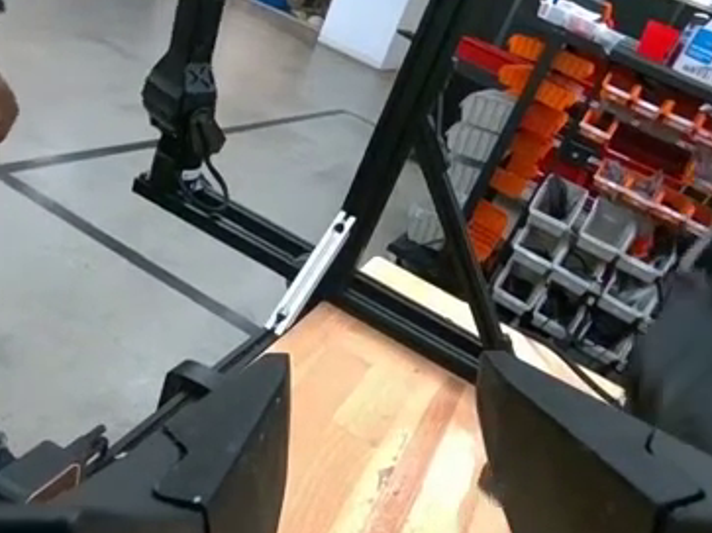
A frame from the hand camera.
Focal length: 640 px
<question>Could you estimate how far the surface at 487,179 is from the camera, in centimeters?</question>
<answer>265.6 cm</answer>
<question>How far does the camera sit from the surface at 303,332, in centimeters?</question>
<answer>66.1 cm</answer>
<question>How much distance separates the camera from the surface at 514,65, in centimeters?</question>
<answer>256.3 cm</answer>
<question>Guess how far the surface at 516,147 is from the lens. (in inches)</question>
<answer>103.2 in</answer>
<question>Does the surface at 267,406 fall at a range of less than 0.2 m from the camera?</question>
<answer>Yes</answer>
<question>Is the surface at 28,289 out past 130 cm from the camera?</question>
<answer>Yes</answer>
